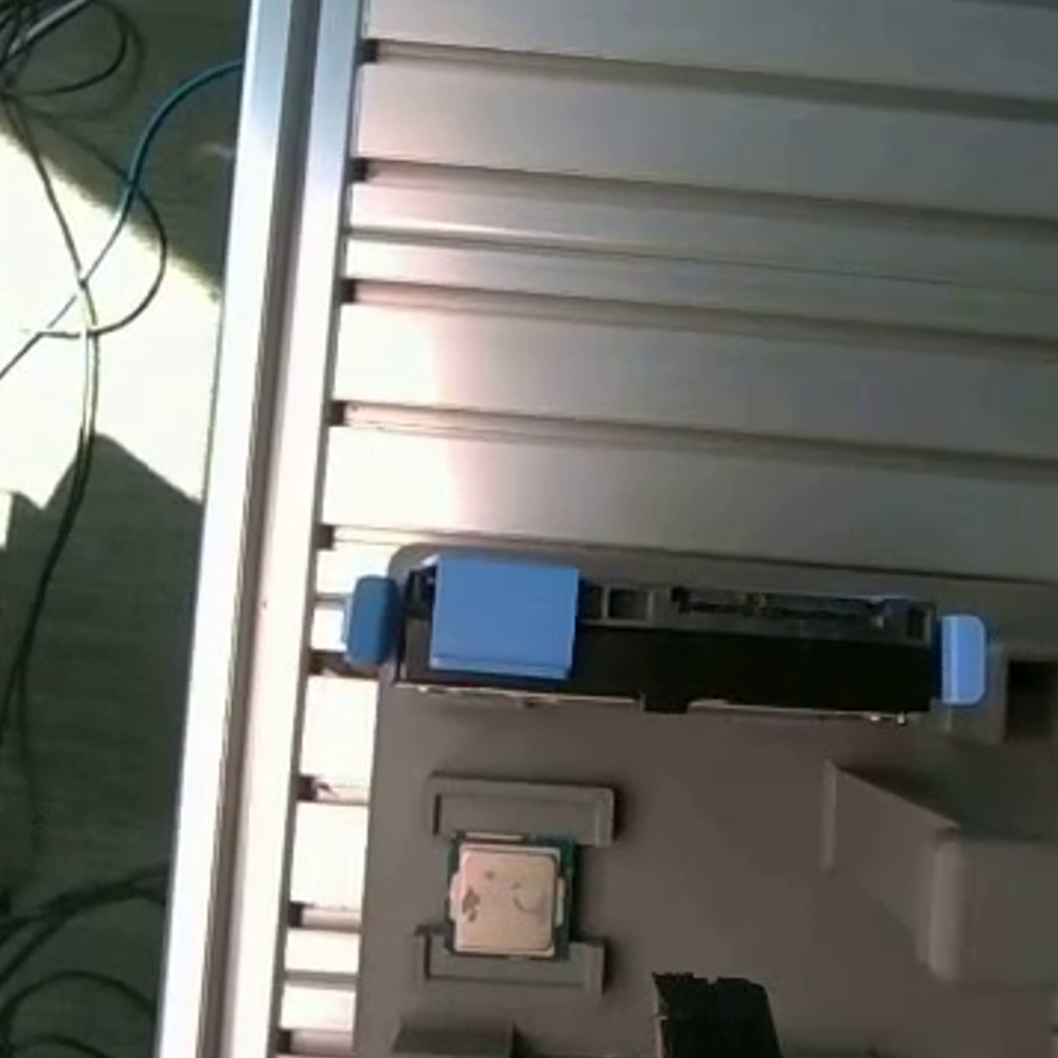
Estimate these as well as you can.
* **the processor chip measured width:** 3 cm
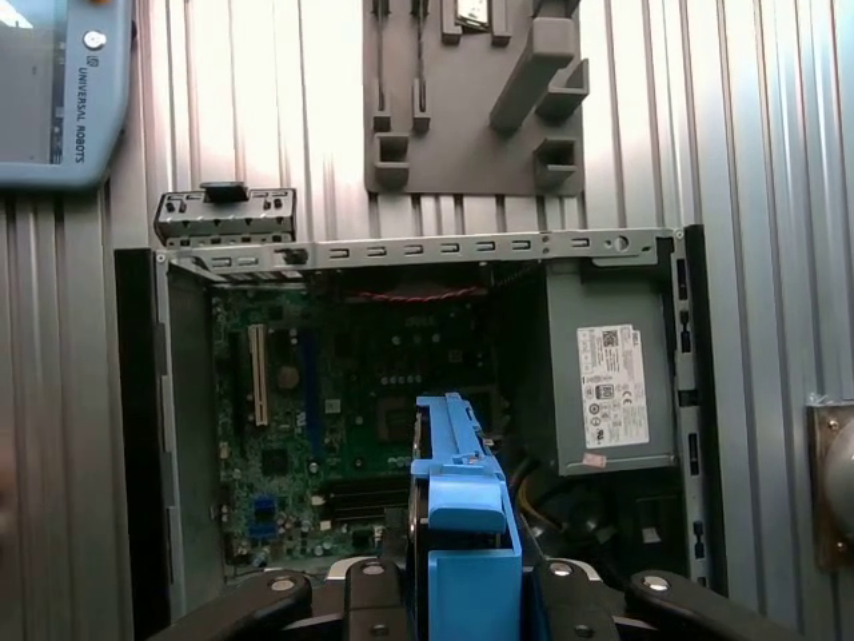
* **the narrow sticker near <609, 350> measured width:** 4 cm
